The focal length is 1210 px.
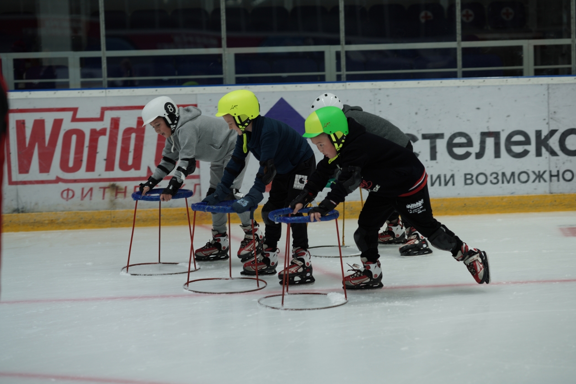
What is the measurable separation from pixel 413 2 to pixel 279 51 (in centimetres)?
196

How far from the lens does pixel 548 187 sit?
15.3m

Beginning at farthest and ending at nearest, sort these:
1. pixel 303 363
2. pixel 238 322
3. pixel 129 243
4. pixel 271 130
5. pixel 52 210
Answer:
pixel 52 210 → pixel 129 243 → pixel 271 130 → pixel 238 322 → pixel 303 363

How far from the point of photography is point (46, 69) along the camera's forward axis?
15633 millimetres

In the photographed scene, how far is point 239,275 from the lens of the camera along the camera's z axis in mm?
9187

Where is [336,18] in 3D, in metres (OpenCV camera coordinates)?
(0.64, -2.32, 16.16)

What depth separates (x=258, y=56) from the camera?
16297 millimetres

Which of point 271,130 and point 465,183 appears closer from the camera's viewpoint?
point 271,130

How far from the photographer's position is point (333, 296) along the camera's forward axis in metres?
7.50

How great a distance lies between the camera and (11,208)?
47.9ft

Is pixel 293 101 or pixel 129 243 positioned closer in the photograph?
pixel 129 243

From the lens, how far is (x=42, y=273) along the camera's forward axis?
31.4 ft

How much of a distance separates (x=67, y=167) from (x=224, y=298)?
750cm

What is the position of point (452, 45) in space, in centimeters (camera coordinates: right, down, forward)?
(222, -198, 1633)

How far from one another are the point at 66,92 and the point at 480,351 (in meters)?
10.4

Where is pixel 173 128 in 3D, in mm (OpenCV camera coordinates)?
(-911, -506, 9672)

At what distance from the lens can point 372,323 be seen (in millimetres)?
6258

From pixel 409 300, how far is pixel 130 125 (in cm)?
826

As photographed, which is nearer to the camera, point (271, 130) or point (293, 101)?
point (271, 130)

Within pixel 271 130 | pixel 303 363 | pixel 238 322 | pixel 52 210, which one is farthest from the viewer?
pixel 52 210

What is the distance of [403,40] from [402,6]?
493mm

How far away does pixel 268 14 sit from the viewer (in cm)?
1648

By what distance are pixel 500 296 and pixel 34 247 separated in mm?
6224
